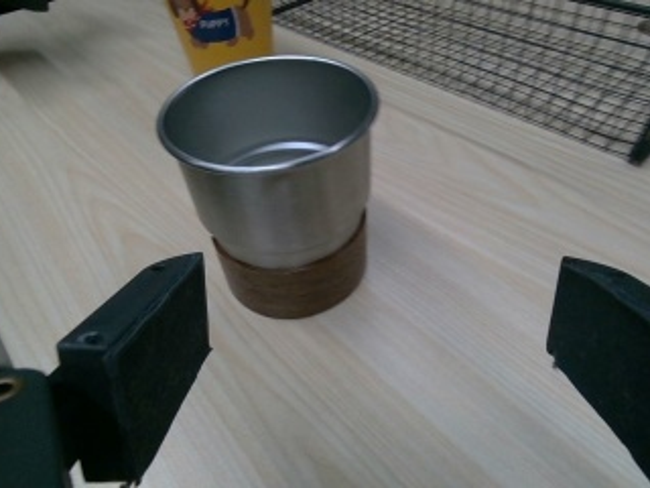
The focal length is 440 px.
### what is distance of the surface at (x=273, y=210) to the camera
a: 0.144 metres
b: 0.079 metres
a

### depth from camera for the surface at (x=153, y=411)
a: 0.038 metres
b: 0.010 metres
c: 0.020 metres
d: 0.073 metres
d

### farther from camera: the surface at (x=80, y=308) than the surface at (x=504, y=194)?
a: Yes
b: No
b

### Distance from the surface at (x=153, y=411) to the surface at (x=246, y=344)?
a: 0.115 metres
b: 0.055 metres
a

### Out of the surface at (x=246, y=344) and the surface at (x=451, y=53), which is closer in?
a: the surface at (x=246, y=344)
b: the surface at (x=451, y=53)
a

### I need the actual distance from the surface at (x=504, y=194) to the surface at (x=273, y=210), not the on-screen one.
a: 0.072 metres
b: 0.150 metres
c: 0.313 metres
b

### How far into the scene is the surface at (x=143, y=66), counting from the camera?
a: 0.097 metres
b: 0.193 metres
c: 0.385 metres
c

